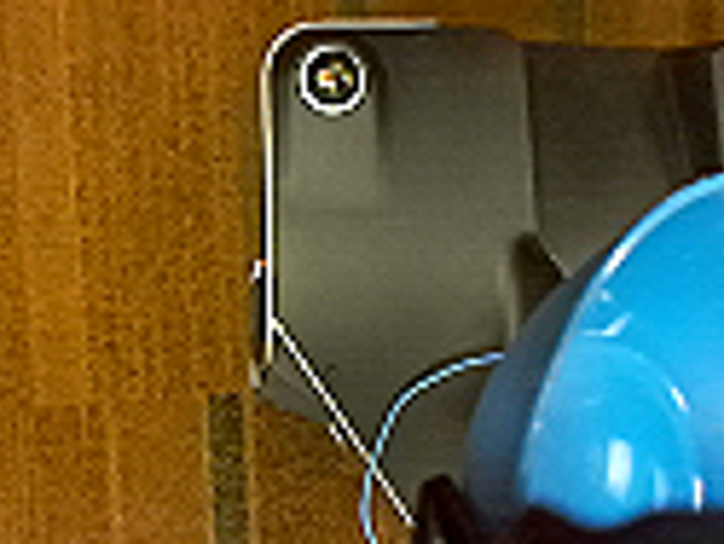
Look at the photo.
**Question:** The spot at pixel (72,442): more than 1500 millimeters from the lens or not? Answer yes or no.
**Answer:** No

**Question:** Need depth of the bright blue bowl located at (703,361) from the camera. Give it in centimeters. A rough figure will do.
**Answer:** 17 centimeters

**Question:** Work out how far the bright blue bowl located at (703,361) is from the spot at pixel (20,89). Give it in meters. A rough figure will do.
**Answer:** 0.77 meters

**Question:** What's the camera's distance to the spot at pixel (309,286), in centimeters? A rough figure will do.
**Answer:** 42 centimeters

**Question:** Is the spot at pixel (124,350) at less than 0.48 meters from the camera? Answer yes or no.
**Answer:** No

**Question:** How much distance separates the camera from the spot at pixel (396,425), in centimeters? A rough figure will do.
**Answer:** 42 centimeters

